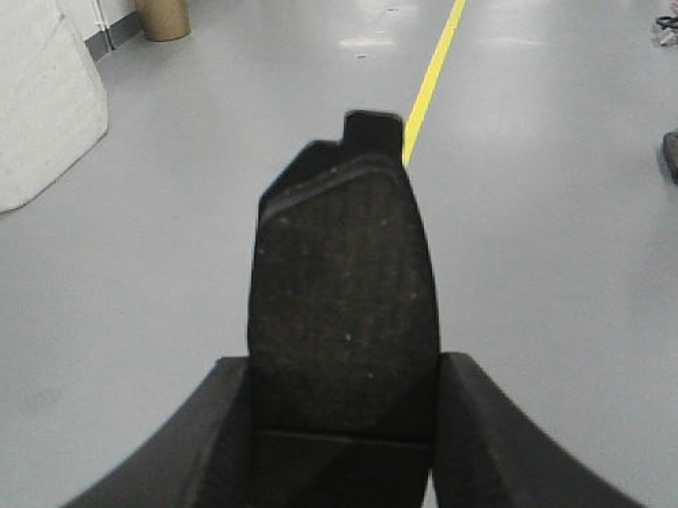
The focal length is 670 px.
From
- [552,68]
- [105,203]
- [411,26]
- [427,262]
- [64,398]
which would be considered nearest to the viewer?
[427,262]

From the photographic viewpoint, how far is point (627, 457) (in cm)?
128.5

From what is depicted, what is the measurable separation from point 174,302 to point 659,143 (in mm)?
1656

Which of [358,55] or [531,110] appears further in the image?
[358,55]

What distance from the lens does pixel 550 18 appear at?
3.346 m

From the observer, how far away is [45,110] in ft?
7.533

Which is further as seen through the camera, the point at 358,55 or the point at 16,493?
the point at 358,55

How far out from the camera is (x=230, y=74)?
10.123ft

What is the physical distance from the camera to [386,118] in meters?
0.133

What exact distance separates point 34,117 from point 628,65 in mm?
2308

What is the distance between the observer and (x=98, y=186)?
2312 mm

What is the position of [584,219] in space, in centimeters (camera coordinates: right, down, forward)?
(70.5, -10.0, 192.5)

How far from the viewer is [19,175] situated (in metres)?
2.196

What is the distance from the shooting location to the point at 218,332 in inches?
64.48

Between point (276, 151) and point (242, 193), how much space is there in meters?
0.294

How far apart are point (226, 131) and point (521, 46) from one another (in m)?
1.443

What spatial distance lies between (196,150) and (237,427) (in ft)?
8.049

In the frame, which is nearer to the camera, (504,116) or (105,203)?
(105,203)

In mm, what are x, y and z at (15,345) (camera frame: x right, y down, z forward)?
(-795, 226, 1672)

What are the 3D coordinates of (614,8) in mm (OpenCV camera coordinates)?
(1397, -1246, 3387)

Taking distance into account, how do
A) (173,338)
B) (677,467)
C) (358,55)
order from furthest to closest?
(358,55) → (173,338) → (677,467)

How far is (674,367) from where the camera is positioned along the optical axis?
145.5 centimetres

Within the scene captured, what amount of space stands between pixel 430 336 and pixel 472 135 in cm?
236.7
